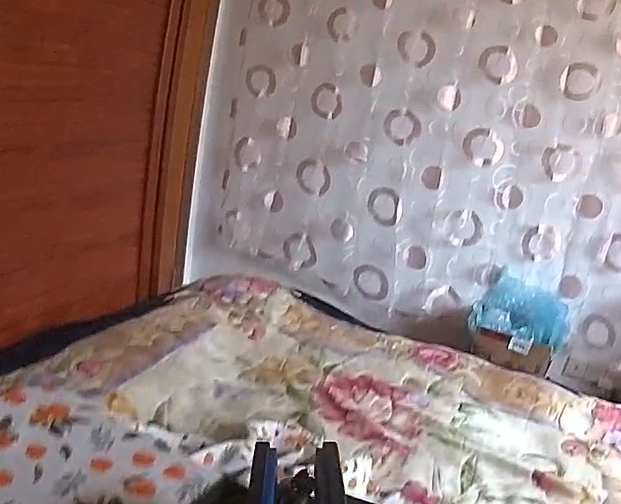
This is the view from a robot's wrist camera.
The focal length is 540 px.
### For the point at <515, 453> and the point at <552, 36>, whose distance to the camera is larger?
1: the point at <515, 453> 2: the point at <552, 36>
2

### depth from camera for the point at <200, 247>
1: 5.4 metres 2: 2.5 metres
2

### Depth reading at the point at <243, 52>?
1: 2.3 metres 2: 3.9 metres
1

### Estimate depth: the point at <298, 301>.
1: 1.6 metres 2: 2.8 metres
1

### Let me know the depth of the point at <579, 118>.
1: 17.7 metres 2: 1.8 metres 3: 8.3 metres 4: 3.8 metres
2

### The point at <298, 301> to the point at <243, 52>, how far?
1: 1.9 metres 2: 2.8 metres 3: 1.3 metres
3

